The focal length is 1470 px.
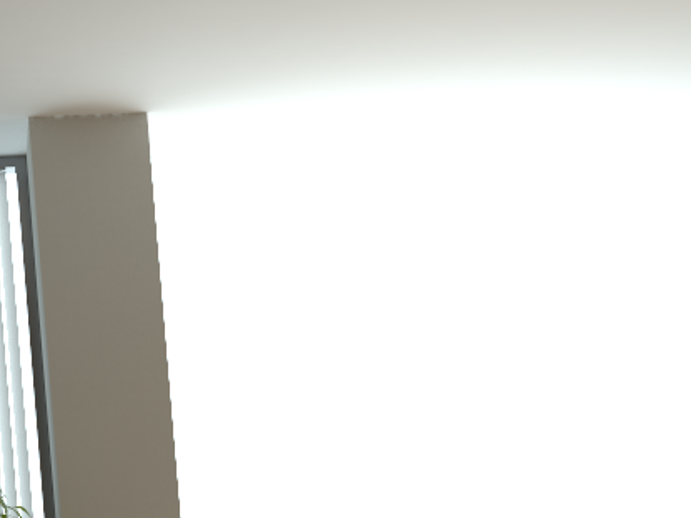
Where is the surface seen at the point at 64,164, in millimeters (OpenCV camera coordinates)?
(-1430, -477, 7495)

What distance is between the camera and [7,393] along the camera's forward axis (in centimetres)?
815

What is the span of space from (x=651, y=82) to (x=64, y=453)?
3.68 meters

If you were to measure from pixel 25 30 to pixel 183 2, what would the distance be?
69cm

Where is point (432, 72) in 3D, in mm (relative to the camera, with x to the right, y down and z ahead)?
(424, -911, 7416)

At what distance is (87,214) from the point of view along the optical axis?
7.48 meters

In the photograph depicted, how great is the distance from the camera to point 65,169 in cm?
749

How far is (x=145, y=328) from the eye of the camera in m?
7.45

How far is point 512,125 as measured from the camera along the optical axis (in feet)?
28.8

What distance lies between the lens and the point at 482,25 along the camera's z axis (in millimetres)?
6723

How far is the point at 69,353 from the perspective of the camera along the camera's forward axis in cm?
735

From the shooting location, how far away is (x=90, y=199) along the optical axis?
7.50 m

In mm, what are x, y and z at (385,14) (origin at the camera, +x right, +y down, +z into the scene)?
(166, -1032, 6411)

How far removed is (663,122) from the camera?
357 inches
